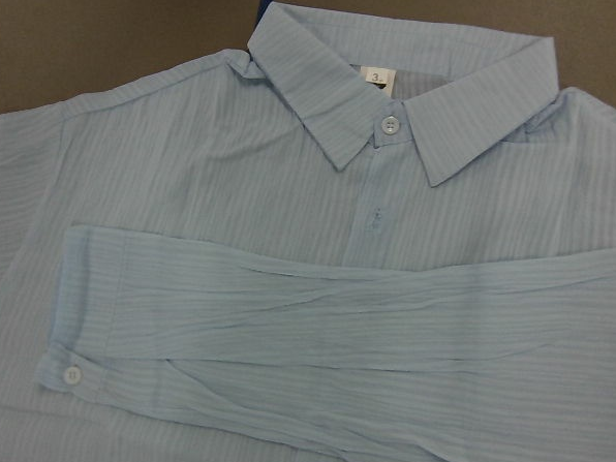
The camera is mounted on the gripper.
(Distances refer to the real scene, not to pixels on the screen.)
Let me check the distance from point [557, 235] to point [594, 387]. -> roughly 3.7 inches
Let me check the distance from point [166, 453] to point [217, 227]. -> roughly 6.1 inches
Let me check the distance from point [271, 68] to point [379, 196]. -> roughly 4.9 inches
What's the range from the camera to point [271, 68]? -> roughly 13.8 inches
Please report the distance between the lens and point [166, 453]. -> roughly 12.4 inches
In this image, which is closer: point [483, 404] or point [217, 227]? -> point [483, 404]
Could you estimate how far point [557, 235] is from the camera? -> roughly 12.0 inches
